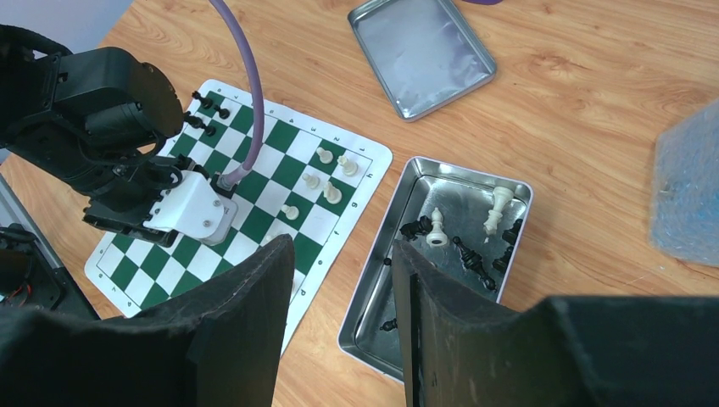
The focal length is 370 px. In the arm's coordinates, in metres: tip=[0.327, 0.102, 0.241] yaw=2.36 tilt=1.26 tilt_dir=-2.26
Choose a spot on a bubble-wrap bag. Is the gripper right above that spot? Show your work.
Bubble-wrap bag: pixel (685, 186)
Going straight down, the gripper lands at: (420, 301)
Gap right in the image ≈ 0.203 m
Gap up in the image ≈ 0.065 m
Image right, in the arm's axes = (cos(yaw), sin(yaw)) = (cos(2.36), sin(2.36)) = (-0.710, 0.704)
Image up, in the arm's axes = (-sin(yaw), cos(yaw)) = (-0.704, -0.710)
Move = gap right × image right + gap up × image up = 0.203 × (-0.710, 0.704) + 0.065 × (-0.704, -0.710) = (-0.190, 0.097) m
New position = tip + move = (0.327, 0.102) + (-0.190, 0.097) = (0.137, 0.199) m
Distance to move = √((-0.190)² + 0.097²) = 0.213 m
Lined up (within 0.02 m)? 0.213 ≥ 0.02, so no
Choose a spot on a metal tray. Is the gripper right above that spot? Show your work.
Metal tray: pixel (432, 64)
Going straight down, the gripper lands at: (420, 301)
Gap right in the image ≈ 0.034 m
Gap up in the image ≈ 0.269 m
Image right, in the arm's axes = (cos(yaw), sin(yaw)) = (cos(2.36), sin(2.36)) = (-0.710, 0.704)
Image up, in the arm's axes = (-sin(yaw), cos(yaw)) = (-0.704, -0.710)
Move = gap right × image right + gap up × image up = 0.034 × (-0.710, 0.704) + 0.269 × (-0.704, -0.710) = (-0.214, -0.167) m
New position = tip + move = (0.327, 0.102) + (-0.214, -0.167) = (0.113, -0.065) m
Distance to move = √((-0.214)² + (-0.167)²) = 0.271 m
Lined up (within 0.02 m)? 0.271 ≥ 0.02, so no
